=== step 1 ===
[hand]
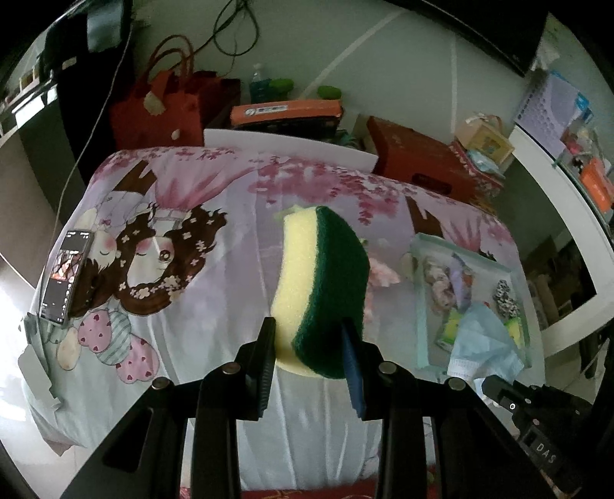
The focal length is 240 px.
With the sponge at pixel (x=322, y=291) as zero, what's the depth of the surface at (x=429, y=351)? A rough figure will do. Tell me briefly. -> Around 7 in, I think.
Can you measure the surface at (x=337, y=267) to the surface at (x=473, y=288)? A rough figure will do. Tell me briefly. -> approx 15 in
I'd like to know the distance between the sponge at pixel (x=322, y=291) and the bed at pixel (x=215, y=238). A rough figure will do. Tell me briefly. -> I'd say 10 in.
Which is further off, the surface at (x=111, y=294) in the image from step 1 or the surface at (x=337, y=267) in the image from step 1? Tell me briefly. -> My answer is the surface at (x=111, y=294) in the image from step 1.
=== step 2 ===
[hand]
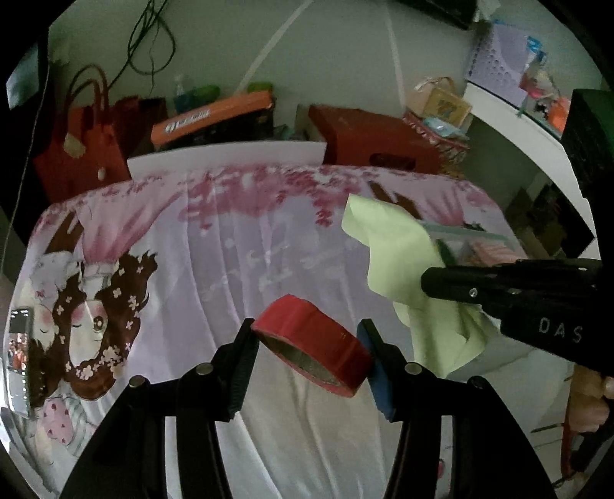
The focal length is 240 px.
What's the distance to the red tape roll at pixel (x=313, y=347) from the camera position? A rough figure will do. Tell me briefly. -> Estimated at 3 in.
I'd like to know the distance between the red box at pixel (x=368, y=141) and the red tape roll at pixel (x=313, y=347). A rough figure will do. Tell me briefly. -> About 21 in.
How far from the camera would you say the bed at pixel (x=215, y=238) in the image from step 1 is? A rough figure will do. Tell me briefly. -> 13 in from the camera.
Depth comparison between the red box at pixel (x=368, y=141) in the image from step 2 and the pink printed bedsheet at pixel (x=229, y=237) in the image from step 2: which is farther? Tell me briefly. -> That's the red box.
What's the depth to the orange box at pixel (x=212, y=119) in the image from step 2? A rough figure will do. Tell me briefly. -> Depth: 13 in.
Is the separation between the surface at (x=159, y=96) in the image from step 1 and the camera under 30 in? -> yes
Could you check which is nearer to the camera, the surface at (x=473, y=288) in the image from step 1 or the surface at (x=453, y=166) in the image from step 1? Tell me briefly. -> The surface at (x=473, y=288) in the image from step 1 is closest.
